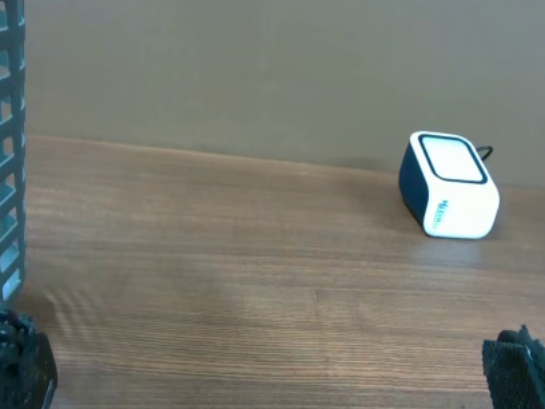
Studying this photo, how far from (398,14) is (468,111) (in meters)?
0.18

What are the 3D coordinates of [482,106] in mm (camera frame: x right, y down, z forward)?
(299, -140, 611)

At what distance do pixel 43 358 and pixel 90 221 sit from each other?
364 mm

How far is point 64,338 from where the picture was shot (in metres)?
0.30

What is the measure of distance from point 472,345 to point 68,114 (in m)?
0.55

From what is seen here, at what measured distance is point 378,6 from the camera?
537mm

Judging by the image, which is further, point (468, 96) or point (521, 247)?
point (468, 96)

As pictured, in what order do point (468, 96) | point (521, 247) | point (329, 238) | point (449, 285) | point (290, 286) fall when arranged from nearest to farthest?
point (290, 286), point (449, 285), point (329, 238), point (521, 247), point (468, 96)

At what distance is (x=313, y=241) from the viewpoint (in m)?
0.46

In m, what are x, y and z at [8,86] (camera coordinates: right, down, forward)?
(-0.137, -0.061, 0.223)

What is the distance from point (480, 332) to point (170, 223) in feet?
1.01

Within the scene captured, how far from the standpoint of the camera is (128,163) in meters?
0.55

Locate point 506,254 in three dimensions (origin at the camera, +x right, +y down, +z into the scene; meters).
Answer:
(0.268, 0.057, 0.491)

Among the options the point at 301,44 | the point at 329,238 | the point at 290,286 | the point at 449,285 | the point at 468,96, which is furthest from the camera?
the point at 468,96

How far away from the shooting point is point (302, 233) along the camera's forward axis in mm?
468

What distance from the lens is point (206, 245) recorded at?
0.42 metres

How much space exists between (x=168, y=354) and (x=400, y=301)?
209 millimetres

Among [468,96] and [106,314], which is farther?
[468,96]

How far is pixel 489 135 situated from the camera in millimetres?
634

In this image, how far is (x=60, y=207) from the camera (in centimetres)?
44.3

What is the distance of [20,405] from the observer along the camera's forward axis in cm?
8.4

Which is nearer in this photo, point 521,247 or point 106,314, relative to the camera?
point 106,314

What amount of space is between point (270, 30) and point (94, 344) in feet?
1.37
